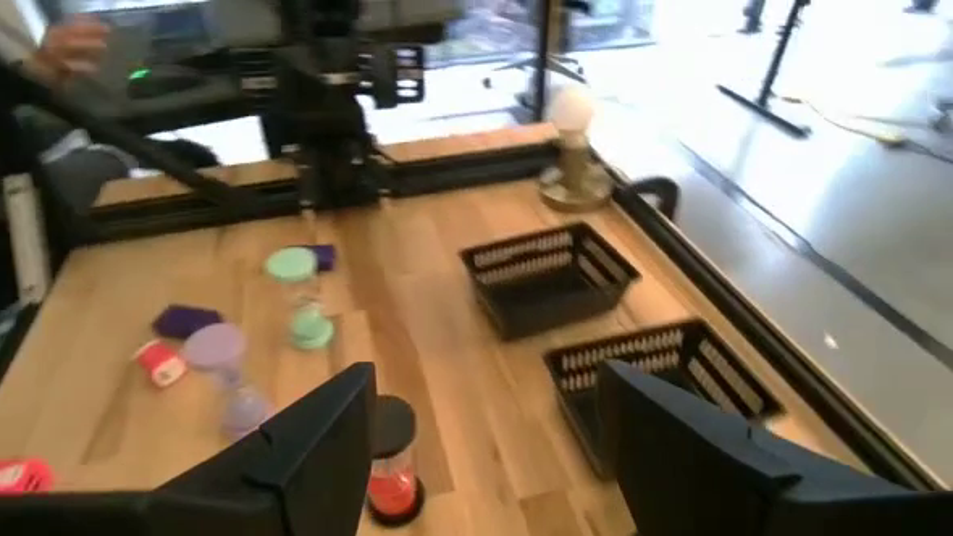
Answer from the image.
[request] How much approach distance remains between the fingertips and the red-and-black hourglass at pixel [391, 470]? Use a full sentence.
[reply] Along where the gripper points, the separation between its tips and the red-and-black hourglass at pixel [391, 470] is 186 mm.
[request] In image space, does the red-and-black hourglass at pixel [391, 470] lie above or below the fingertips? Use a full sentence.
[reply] In the image, the red-and-black hourglass at pixel [391, 470] is below the fingertips.
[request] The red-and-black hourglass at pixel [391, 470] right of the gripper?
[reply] No.
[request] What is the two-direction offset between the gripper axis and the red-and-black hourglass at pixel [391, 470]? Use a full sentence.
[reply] In gripper coordinates, pointing the fingers straight at the red-and-black hourglass at pixel [391, 470] calls for a shift of 48 mm left and 179 mm down.
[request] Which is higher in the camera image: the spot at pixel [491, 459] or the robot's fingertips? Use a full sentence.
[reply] In the camera image, the robot's fingertips appear higher than the spot at pixel [491, 459].
